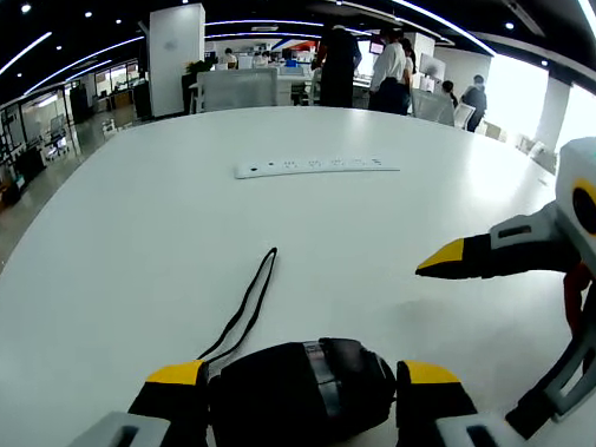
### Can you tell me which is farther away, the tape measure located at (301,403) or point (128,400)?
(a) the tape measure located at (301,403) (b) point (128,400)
(b)

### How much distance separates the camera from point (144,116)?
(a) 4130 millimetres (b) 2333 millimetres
(a)

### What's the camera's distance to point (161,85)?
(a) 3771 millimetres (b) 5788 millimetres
(a)

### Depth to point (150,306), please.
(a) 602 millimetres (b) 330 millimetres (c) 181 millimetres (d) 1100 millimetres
(c)

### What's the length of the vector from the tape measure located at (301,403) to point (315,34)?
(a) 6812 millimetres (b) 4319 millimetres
(a)

